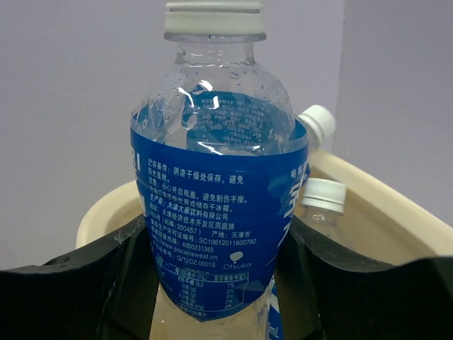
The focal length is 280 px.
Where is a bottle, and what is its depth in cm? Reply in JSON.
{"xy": [219, 142], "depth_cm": 8.0}
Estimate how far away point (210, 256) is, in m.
0.090
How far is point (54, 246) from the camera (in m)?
0.401
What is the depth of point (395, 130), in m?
0.450
